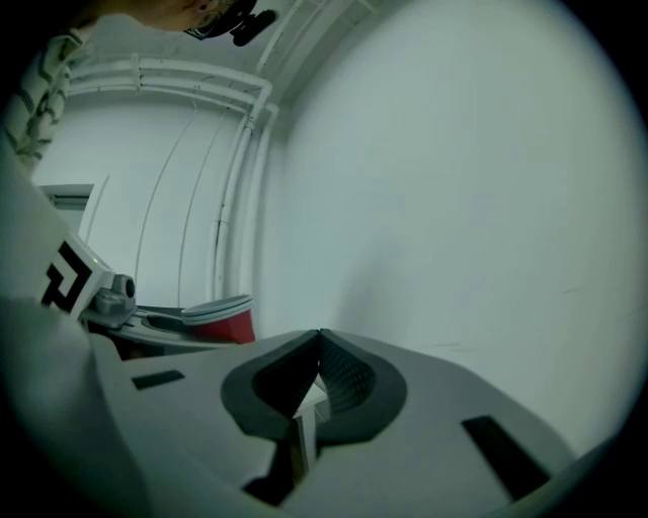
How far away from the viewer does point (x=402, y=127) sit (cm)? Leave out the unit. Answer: 38.9
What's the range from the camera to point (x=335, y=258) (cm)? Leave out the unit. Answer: 62.1
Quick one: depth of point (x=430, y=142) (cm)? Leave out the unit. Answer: 31.7
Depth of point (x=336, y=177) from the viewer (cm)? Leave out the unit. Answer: 66.2
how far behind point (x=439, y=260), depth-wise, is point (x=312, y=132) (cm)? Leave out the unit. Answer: 62.4
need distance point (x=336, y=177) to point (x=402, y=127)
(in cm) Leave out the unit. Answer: 34.5
